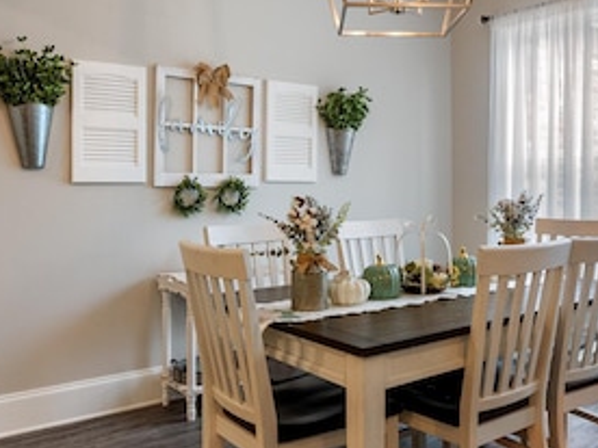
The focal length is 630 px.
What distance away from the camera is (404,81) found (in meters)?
4.66

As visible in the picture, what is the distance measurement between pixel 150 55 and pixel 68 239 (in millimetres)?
1109

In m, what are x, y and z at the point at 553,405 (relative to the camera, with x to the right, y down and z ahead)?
(0.93, 0.66, 2.26)

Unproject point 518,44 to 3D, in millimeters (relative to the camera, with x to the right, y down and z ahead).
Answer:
(1583, -1292, 4276)

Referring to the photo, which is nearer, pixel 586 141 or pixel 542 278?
pixel 542 278

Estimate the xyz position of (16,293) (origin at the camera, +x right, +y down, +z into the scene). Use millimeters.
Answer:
(-1395, 329, 3476)

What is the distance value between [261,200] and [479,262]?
2.41 metres

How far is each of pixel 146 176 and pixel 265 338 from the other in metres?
1.81

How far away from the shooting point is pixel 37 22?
134 inches

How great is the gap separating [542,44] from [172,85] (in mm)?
2458

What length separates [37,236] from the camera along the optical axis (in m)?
3.51

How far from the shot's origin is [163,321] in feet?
12.3

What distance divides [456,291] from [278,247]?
1.10 meters

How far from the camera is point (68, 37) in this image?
137 inches

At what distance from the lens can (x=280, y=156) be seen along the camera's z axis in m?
4.14

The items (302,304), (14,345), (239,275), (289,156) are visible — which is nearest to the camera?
(239,275)

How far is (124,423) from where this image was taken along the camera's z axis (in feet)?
11.7

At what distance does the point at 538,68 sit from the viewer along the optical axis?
4.12m

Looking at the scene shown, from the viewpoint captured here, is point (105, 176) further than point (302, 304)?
Yes

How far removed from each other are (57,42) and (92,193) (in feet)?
2.69

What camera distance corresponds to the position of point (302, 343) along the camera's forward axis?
2.07m

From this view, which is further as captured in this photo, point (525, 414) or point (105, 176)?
point (105, 176)

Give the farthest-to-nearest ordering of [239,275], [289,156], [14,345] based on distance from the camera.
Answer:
[289,156] > [14,345] > [239,275]
